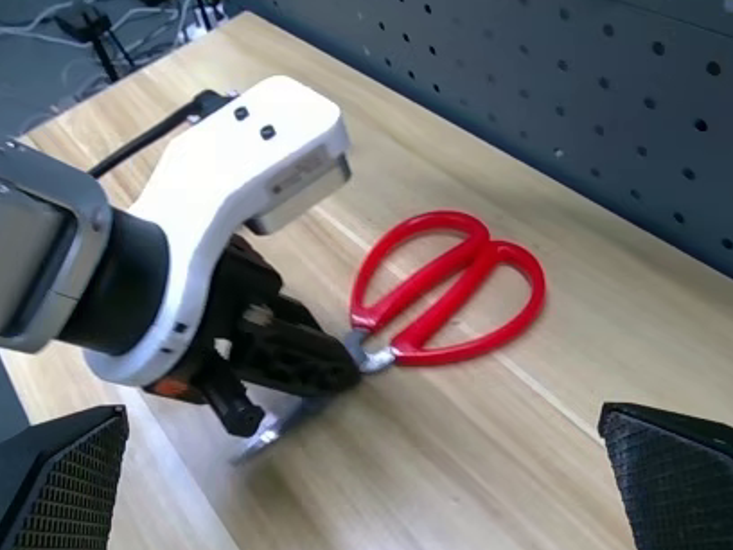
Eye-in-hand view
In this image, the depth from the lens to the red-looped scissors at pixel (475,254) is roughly 34.7 cm.
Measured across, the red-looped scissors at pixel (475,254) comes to 9.1 cm.
